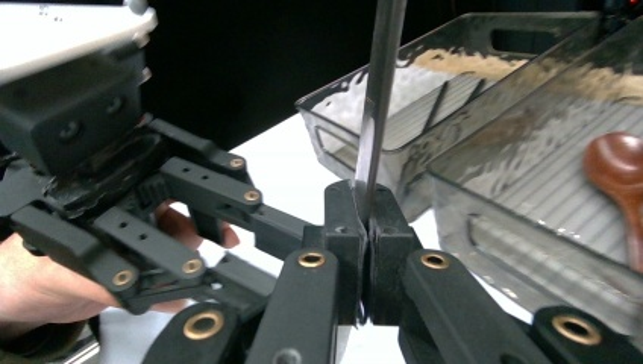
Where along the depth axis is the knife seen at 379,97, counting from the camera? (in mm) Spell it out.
Seventy-six millimetres
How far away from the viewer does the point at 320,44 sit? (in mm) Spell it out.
Nine hundred ninety-seven millimetres
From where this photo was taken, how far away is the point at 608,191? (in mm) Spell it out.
Two hundred twenty-four millimetres
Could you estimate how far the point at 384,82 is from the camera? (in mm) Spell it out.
Seventy-four millimetres
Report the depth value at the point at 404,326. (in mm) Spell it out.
Seventy-five millimetres
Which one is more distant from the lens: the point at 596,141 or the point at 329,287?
The point at 596,141
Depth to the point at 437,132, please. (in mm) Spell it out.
Two hundred forty millimetres
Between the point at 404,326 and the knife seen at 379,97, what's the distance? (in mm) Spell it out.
Fifty-three millimetres
